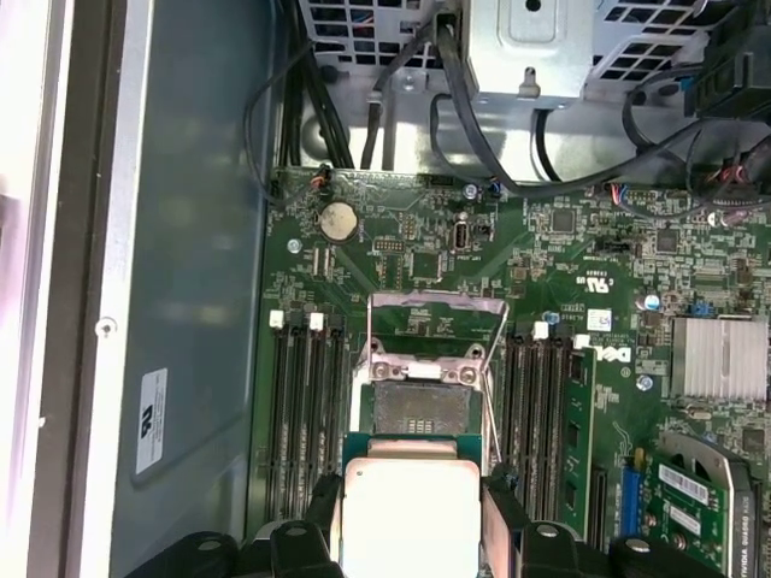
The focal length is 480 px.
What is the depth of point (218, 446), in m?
0.21
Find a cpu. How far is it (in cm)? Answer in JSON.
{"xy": [410, 519], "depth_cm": 14.9}
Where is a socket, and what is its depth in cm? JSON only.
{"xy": [421, 403], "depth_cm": 25.6}
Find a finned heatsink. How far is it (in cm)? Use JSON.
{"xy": [722, 357], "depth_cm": 24.8}
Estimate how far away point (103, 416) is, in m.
0.11
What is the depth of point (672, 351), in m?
0.26
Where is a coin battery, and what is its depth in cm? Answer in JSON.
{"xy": [339, 219], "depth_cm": 25.7}
